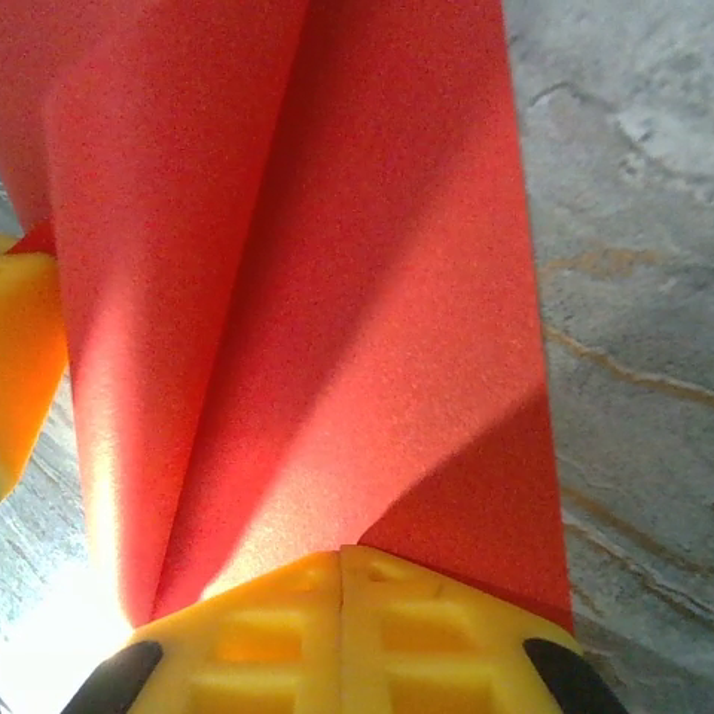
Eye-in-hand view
### Please estimate the fingertips' distance from the paper at (305,298).
~47 millimetres.

